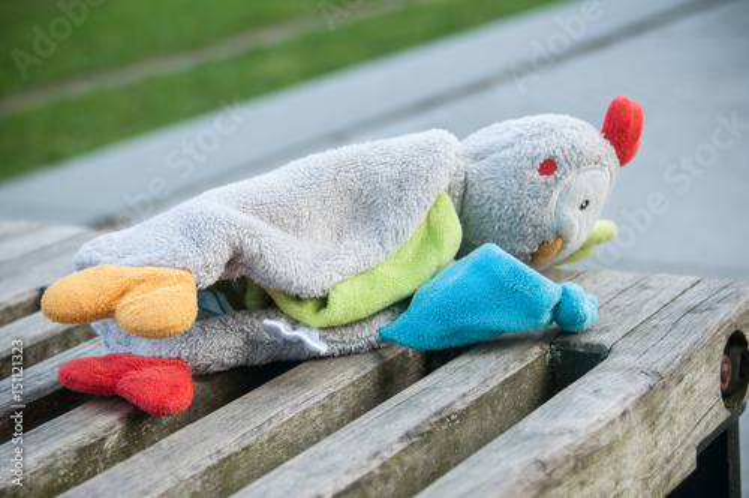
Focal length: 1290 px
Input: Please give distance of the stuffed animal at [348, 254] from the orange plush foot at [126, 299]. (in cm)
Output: 11.1 centimeters or so.
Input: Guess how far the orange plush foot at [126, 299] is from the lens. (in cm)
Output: 56.1 centimeters.
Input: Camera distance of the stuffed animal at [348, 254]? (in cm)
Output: The stuffed animal at [348, 254] sits about 61.4 centimeters away.
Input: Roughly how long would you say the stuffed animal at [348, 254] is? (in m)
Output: Best guess, 0.289 meters.
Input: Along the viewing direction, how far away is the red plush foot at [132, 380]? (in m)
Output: 0.580 meters, roughly.
